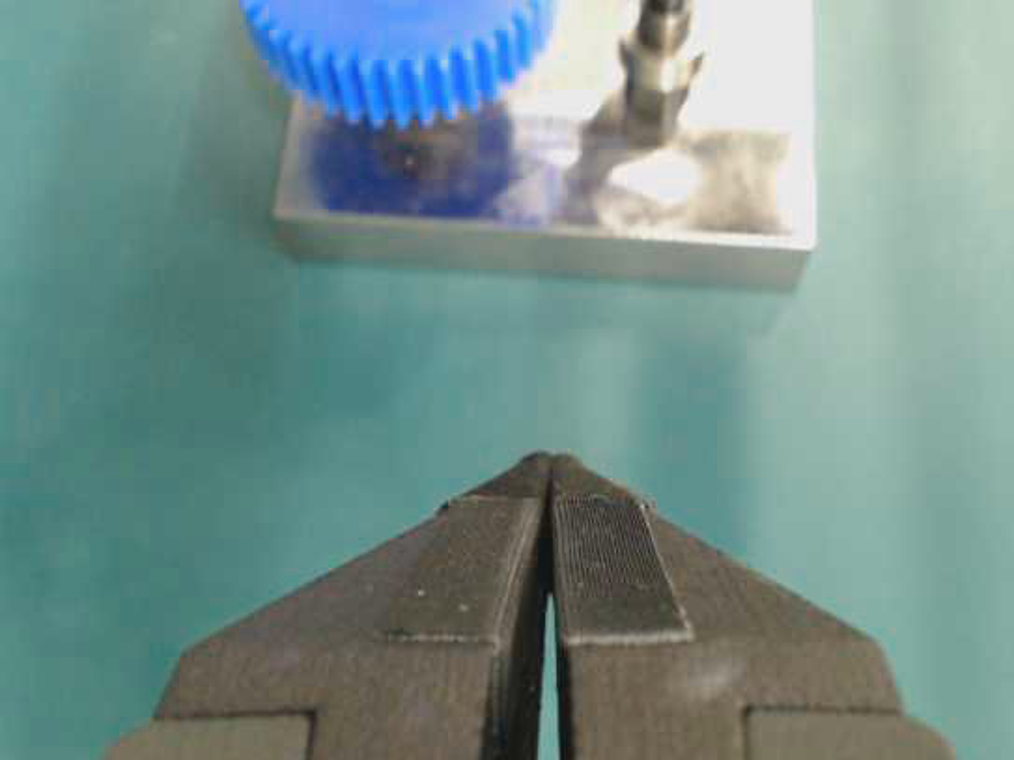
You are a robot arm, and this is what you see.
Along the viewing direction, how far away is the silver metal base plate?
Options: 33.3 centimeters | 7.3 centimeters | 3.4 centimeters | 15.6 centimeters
33.3 centimeters
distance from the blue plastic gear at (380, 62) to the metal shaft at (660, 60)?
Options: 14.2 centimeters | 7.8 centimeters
7.8 centimeters
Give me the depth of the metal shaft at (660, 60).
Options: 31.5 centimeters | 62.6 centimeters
31.5 centimeters
